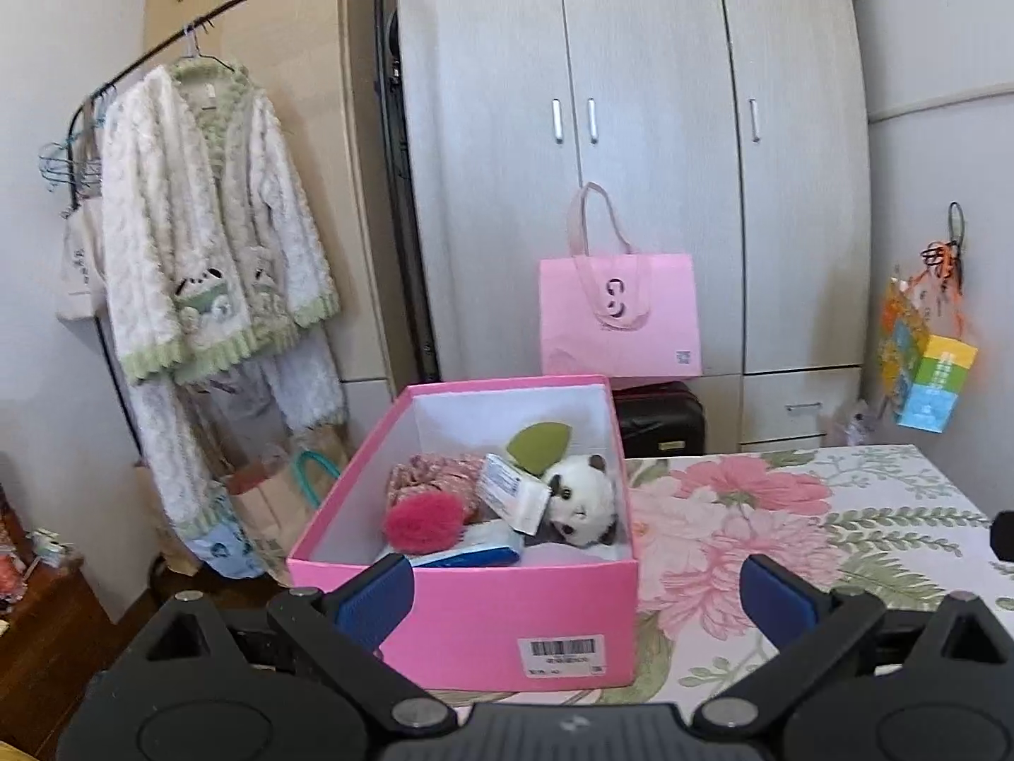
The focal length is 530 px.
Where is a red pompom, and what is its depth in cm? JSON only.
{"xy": [423, 522], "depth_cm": 38.4}
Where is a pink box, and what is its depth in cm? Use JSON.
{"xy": [509, 623], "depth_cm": 27.9}
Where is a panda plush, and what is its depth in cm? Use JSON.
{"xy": [582, 498], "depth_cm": 41.5}
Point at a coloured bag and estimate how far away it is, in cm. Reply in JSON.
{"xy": [928, 374], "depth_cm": 76.8}
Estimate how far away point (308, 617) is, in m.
0.081
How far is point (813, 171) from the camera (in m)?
0.993
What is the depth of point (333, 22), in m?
0.879
